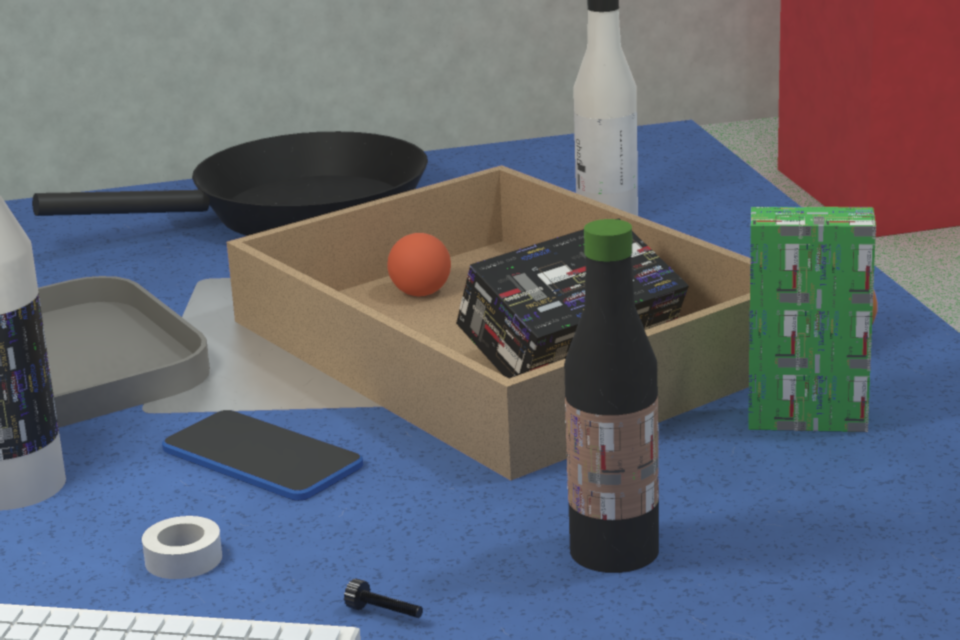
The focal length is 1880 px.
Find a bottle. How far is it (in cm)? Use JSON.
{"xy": [611, 414], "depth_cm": 119.3}
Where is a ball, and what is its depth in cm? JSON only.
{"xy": [419, 264], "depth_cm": 165.7}
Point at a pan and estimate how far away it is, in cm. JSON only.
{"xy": [269, 181], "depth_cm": 200.4}
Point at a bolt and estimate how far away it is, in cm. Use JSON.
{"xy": [363, 596], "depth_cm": 120.3}
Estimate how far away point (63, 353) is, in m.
1.607
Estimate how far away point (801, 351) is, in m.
1.391
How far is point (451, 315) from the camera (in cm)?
164.6
